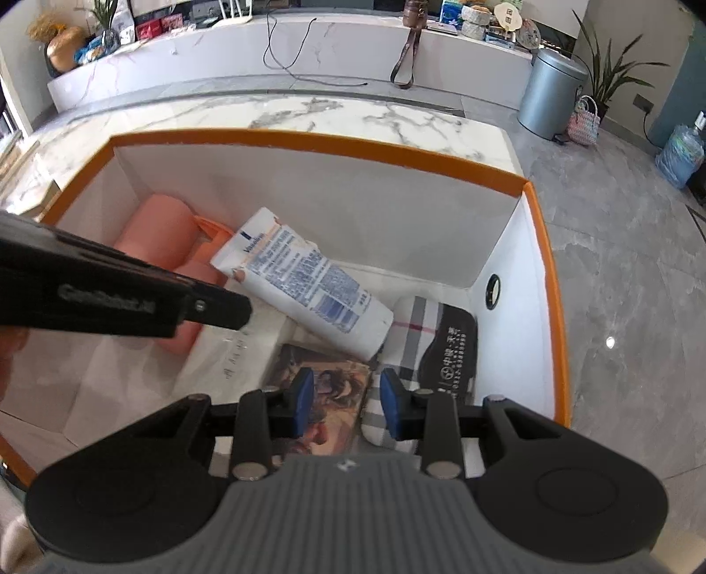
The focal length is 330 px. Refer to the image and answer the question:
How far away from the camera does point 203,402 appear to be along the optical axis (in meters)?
0.08

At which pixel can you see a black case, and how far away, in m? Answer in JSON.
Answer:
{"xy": [450, 358], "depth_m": 0.203}

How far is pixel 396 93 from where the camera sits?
1289 millimetres

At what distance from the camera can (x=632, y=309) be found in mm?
747

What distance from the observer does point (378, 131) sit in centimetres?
38.0

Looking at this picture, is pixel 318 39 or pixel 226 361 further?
pixel 318 39

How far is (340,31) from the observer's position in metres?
1.16

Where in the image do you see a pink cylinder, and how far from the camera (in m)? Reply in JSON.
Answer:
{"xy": [159, 234], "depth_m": 0.217}

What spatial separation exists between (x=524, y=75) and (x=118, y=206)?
1710 millimetres

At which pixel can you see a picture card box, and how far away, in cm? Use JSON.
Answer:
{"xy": [327, 398], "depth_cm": 18.6}

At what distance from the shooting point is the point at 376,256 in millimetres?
245

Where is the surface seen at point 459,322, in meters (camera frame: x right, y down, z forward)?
(0.075, 0.017, 0.217)

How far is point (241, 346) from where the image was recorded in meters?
0.20

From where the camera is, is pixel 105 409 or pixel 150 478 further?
pixel 105 409

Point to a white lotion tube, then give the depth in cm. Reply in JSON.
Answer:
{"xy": [305, 283], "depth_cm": 19.8}

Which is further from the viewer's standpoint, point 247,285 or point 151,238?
point 151,238

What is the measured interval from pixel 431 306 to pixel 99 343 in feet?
0.88

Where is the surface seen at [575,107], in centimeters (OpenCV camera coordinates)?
(106.8, -89.4, 108.7)

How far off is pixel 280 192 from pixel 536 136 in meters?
1.50

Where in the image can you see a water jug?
[680, 155]

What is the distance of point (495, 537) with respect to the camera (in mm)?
37

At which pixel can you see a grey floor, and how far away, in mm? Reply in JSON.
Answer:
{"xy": [618, 265], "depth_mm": 834}

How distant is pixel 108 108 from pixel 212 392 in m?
2.18
